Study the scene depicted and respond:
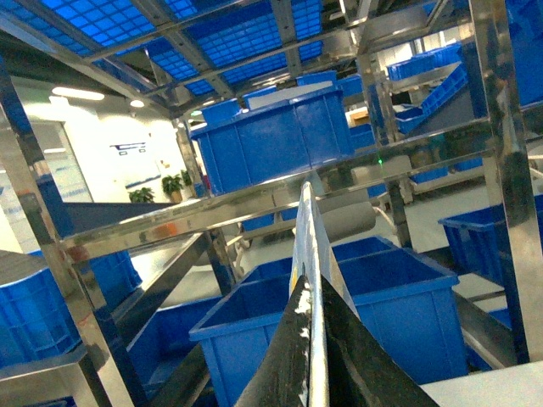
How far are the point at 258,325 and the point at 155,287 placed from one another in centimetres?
38.5

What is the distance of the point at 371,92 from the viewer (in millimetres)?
1073

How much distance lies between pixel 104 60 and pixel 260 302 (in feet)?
2.35

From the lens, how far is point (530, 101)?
20.18 inches

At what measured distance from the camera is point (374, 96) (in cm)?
106.6

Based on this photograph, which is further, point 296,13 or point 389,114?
point 389,114

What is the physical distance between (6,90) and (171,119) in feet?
2.13

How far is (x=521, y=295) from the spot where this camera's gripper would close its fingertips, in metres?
0.51

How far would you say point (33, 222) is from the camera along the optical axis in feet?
1.75

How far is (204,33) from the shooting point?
0.80 m

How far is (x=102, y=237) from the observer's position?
0.54 meters

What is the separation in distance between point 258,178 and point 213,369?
1.328 feet

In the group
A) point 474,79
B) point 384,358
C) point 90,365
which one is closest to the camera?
point 384,358

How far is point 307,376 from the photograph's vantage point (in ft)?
0.21

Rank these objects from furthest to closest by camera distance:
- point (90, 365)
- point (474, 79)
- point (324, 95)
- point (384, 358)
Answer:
point (324, 95), point (90, 365), point (474, 79), point (384, 358)

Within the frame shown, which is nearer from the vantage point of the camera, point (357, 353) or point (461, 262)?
point (357, 353)

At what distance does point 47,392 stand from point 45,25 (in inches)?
26.43

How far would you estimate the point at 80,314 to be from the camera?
564 millimetres

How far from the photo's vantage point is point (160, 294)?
87.3 centimetres

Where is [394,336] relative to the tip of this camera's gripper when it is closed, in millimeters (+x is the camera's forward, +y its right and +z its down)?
(474, 187, 191)

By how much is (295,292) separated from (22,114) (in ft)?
2.05

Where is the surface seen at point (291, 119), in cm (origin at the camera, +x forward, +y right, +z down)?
(75.6, 2.7, -20.2)

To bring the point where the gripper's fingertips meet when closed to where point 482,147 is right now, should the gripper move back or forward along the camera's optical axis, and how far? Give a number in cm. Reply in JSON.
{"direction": "forward", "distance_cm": 33.5}

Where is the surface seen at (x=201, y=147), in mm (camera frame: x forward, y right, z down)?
(789, -179, -146)

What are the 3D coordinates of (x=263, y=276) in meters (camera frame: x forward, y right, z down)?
(1.219, -0.056, 0.238)

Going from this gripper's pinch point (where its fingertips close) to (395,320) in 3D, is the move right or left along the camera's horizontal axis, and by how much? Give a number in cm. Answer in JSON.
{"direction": "right", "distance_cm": 18.7}
